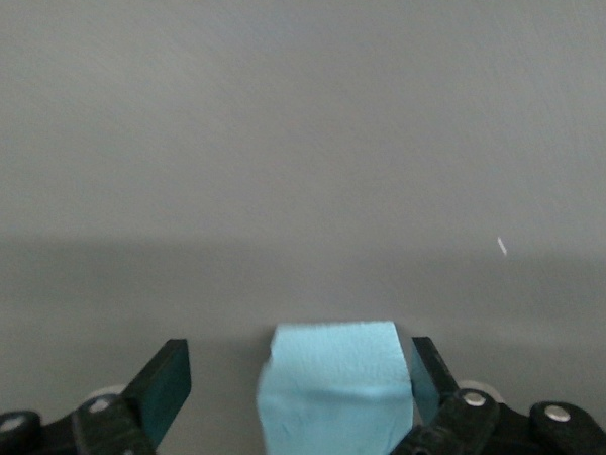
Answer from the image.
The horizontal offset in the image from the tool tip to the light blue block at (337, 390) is 1.5 centimeters right.
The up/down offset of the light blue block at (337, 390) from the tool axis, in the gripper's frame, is 1.3 centimeters down.
